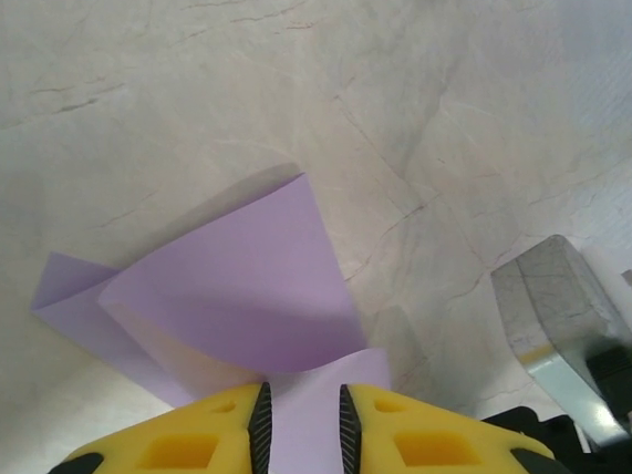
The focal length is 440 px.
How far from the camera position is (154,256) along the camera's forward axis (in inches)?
4.32

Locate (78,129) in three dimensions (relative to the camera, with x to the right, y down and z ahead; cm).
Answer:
(-5.5, -2.5, 9.8)

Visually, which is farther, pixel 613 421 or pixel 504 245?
pixel 504 245

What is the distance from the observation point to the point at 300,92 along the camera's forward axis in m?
0.137

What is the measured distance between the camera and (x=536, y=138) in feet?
0.767

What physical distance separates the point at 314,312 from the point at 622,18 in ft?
1.039

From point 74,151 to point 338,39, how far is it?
0.301 ft

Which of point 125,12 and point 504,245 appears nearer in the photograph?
point 125,12

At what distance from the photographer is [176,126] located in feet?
0.371

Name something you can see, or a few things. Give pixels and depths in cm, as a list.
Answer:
- sheet [242, 296]: 12.5 cm
- shiny block [557, 307]: 10.6 cm

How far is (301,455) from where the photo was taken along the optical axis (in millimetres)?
138

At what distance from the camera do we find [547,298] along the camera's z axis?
11.0 cm

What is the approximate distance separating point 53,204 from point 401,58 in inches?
5.12

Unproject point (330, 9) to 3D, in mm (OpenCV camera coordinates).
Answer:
(5, -75, 144)

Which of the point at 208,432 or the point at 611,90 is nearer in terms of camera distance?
the point at 208,432

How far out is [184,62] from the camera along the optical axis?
0.373 feet

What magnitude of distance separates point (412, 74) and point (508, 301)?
0.097m

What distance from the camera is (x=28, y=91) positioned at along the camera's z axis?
3.62 inches
